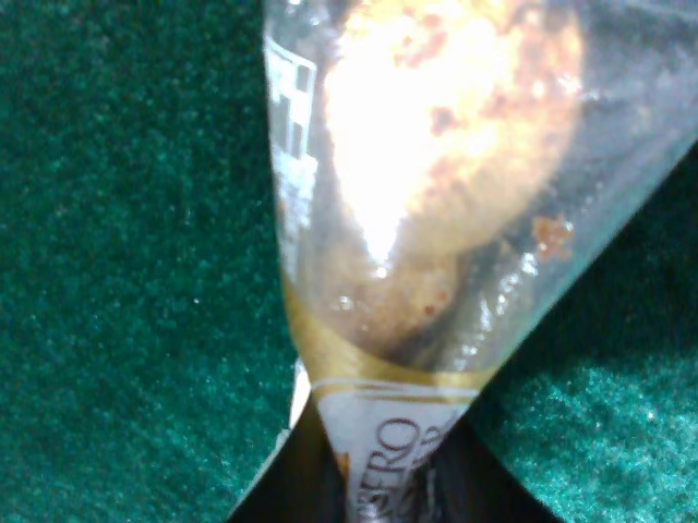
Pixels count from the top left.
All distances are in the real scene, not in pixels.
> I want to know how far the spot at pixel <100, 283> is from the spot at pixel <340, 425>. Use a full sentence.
The spot at pixel <100, 283> and the spot at pixel <340, 425> sit about 7.8 centimetres from each other.
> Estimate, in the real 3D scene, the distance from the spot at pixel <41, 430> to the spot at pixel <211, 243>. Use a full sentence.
The real-world distance between the spot at pixel <41, 430> and the spot at pixel <211, 243> is approximately 8.0 centimetres.
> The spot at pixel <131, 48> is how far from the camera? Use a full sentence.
The spot at pixel <131, 48> is at a depth of 11.2 centimetres.
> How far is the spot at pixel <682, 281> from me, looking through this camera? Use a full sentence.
The spot at pixel <682, 281> is at a depth of 11.4 centimetres.
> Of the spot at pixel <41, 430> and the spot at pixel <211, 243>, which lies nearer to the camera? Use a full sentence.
In this photo, of the spot at pixel <41, 430> and the spot at pixel <211, 243>, the one closer to the camera is the spot at pixel <211, 243>.
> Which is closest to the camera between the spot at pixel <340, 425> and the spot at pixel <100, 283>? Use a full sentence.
When the spot at pixel <340, 425> and the spot at pixel <100, 283> are compared by distance to the camera, the closer is the spot at pixel <340, 425>.
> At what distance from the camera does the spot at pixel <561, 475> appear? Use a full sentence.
The range from the camera to the spot at pixel <561, 475> is 14.4 centimetres.
